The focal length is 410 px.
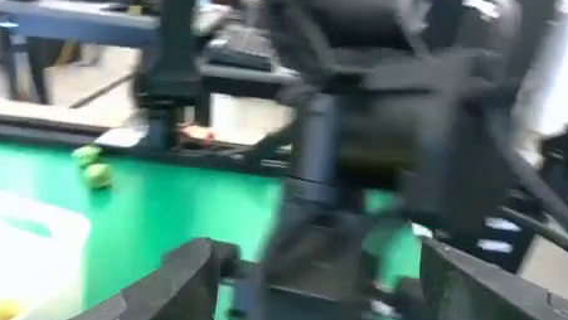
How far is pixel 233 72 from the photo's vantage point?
0.905 metres

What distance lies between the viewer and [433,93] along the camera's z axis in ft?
0.549

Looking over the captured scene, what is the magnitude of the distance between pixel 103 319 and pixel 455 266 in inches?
2.76

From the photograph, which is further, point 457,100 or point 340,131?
point 340,131

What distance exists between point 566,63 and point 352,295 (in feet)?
12.737

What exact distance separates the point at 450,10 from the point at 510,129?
38.1 centimetres

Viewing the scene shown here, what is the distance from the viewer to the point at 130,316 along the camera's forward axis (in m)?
0.064

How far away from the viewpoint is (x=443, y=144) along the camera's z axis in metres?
0.159

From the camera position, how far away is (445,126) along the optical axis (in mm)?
159

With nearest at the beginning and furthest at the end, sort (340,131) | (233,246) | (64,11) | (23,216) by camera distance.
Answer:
1. (340,131)
2. (233,246)
3. (23,216)
4. (64,11)

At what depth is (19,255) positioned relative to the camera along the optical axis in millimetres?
316

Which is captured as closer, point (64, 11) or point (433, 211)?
point (433, 211)

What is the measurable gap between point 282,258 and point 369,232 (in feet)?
0.154

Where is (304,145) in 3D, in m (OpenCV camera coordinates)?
(0.011, -0.008, 0.222)

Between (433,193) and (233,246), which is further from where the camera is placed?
(233,246)

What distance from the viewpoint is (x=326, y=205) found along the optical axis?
215mm

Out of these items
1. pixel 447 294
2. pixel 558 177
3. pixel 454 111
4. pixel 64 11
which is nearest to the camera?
pixel 447 294

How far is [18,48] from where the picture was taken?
103.0 centimetres

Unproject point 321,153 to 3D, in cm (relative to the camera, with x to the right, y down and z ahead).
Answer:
(1.9, -0.3, 21.2)

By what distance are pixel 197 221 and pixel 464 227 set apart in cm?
35.6

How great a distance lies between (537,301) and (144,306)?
2.68 inches

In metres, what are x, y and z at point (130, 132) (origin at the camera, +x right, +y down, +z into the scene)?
(-0.238, -0.041, 0.636)

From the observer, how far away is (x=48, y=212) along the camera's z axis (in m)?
0.349
